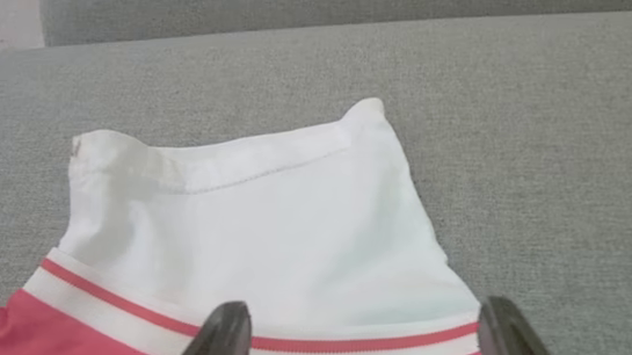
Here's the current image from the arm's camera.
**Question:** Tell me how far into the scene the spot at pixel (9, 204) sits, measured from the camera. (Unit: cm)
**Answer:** 24.6cm

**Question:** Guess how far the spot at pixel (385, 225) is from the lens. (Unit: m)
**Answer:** 0.205m

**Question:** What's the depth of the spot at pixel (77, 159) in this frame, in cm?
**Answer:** 23.8cm

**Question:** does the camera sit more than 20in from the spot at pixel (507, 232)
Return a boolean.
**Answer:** false

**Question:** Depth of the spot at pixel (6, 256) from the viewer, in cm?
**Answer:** 22.5cm

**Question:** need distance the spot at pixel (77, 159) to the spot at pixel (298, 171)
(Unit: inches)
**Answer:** 3.5in

